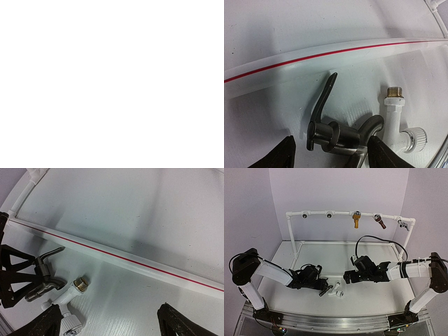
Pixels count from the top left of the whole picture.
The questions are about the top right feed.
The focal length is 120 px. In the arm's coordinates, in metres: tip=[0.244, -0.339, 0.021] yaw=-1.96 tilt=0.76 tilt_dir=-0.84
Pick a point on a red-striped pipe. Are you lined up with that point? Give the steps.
Red-striped pipe: at (329, 56)
Where the gripper would land if lowered straight down: (333, 142)
Offset right in the picture ≈ -0.006 m
Offset up in the picture ≈ 0.074 m
Picture right, in the arm's axes = (cos(yaw), sin(yaw)) = (cos(-1.96), sin(-1.96)) = (-0.379, -0.925)
Picture up, in the arm's axes = (-sin(yaw), cos(yaw)) = (0.925, -0.379)
Move = offset right × picture right + offset up × picture up = -0.006 × (-0.379, -0.925) + 0.074 × (0.925, -0.379) = (0.071, -0.022) m
Target = tip + move = (0.244, -0.339) + (0.071, -0.022) = (0.315, -0.361) m
Length of the move = √(0.071² + (-0.022)²) = 0.074 m
Lined up (within 0.02 m)? 0.074 ≥ 0.02, so no
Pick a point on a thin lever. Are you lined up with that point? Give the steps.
Thin lever: at (323, 97)
Where the gripper would land if lowered straight down: (333, 142)
Offset right in the picture ≈ -0.002 m
Offset up in the picture ≈ 0.040 m
Picture right, in the arm's axes = (cos(yaw), sin(yaw)) = (cos(-1.96), sin(-1.96)) = (-0.379, -0.925)
Picture up, in the arm's axes = (-sin(yaw), cos(yaw)) = (0.925, -0.379)
Move = offset right × picture right + offset up × picture up = -0.002 × (-0.379, -0.925) + 0.040 × (0.925, -0.379) = (0.038, -0.013) m
Target = tip + move = (0.244, -0.339) + (0.038, -0.013) = (0.282, -0.352) m
Length of the move = √(0.038² + (-0.013)²) = 0.040 m
Lined up (within 0.02 m)? 0.040 ≥ 0.02, so no
